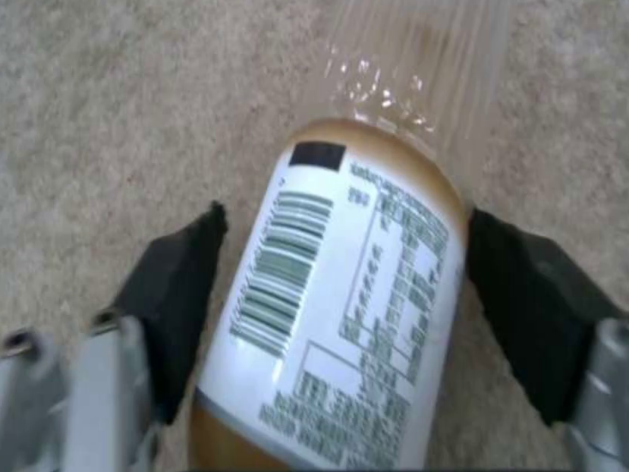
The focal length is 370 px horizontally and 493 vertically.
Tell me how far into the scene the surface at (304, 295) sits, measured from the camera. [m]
That's 0.070 m.
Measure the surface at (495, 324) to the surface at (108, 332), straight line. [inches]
Around 3.9 in, point to point.
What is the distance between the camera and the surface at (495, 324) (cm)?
Depth: 10.6 cm.
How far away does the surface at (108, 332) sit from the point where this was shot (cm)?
I'd say 7.3 cm.
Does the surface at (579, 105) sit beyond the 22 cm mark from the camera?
No
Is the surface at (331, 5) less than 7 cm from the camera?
No
